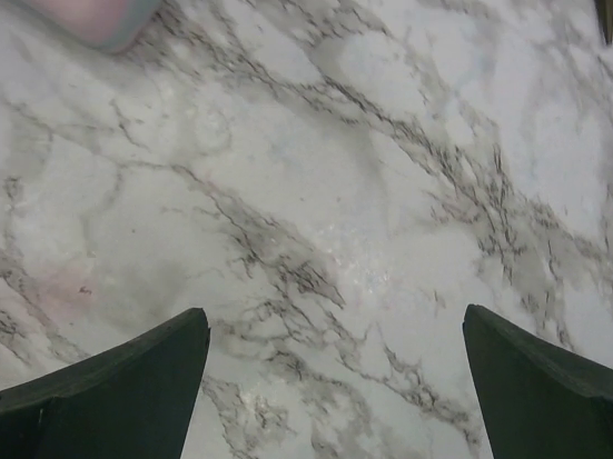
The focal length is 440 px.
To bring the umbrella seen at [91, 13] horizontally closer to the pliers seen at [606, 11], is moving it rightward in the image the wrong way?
no
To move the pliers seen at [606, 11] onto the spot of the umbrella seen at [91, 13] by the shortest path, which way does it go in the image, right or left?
left
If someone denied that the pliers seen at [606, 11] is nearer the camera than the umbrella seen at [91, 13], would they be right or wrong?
right
